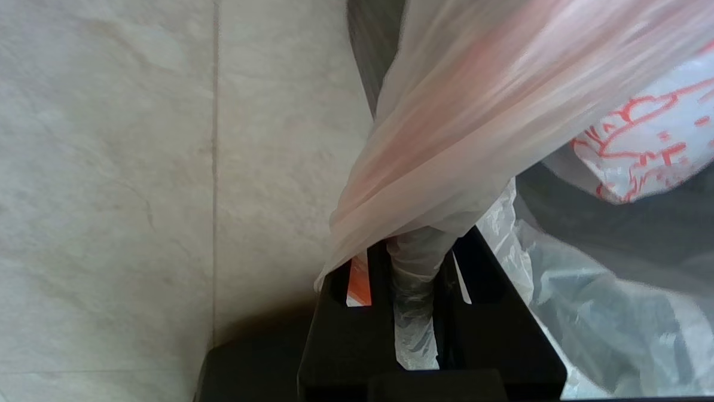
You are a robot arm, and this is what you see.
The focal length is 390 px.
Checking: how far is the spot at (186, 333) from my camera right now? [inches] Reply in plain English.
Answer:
The distance between the lens and the spot at (186, 333) is 22.0 in.
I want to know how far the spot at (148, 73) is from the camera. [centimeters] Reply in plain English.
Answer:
Relative to the camera, the spot at (148, 73) sits at a depth of 33.5 cm.
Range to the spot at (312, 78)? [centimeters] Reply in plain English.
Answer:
From the lens, the spot at (312, 78) is about 35.3 cm away.
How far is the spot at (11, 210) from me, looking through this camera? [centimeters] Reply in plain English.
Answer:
The z-distance from the camera to the spot at (11, 210) is 40.4 cm.
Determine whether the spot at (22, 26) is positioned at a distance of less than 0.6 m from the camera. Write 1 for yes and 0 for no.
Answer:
1
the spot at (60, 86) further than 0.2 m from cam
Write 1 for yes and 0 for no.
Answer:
1
